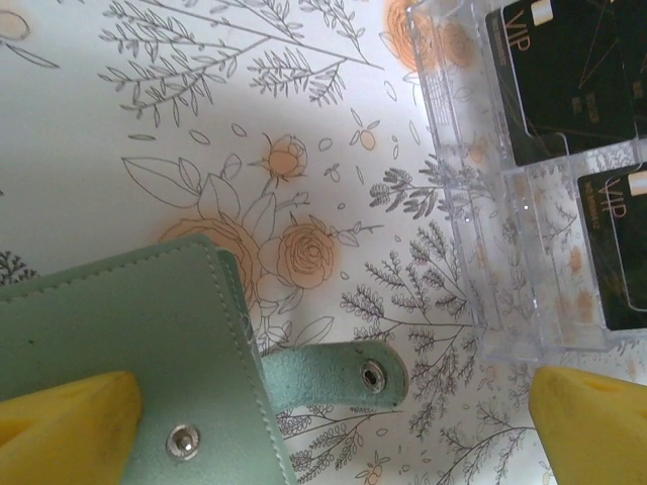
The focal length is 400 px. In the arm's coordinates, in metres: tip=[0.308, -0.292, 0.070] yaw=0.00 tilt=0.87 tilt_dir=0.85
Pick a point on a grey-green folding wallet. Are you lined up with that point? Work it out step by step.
Grey-green folding wallet: at (158, 312)
Spot straight below the gripper: (269, 371)
Error right in the image ≈ -0.033 m
Error up in the image ≈ 0.018 m
Image right, in the arm's axes = (cos(yaw), sin(yaw)) = (cos(0.00), sin(0.00)) = (1.000, 0.000)
Image up, in the arm's axes = (-sin(yaw), cos(yaw)) = (0.000, 1.000)
Move = error right · image right + error up · image up = -0.033 · (1.000, 0.000) + 0.018 · (0.000, 1.000) = (-0.033, 0.018) m
New position = tip + move = (0.308, -0.292) + (-0.033, 0.018) = (0.275, -0.274) m
Distance to move = √((-0.033)² + 0.018²) = 0.038 m
Lined up (within 0.02 m)? 0.038 ≥ 0.02, so no
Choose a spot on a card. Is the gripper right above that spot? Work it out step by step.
Card: at (614, 194)
Spot straight below the gripper: (269, 371)
Error right in the image ≈ 0.177 m
Error up in the image ≈ 0.074 m
Image right, in the arm's axes = (cos(yaw), sin(yaw)) = (cos(0.00), sin(0.00)) = (1.000, 0.000)
Image up, in the arm's axes = (-sin(yaw), cos(yaw)) = (0.000, 1.000)
Move = error right · image right + error up · image up = 0.177 · (1.000, 0.000) + 0.074 · (0.000, 1.000) = (0.177, 0.074) m
New position = tip + move = (0.308, -0.292) + (0.177, 0.074) = (0.485, -0.218) m
Distance to move = √(0.177² + 0.074²) = 0.192 m
Lined up (within 0.02 m)? 0.192 ≥ 0.02, so no
